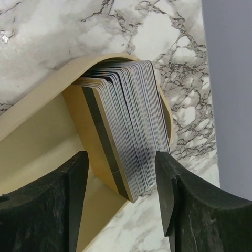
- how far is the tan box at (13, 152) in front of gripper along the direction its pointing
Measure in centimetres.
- 0.6 centimetres
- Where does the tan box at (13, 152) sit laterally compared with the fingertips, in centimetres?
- left 7.5 centimetres
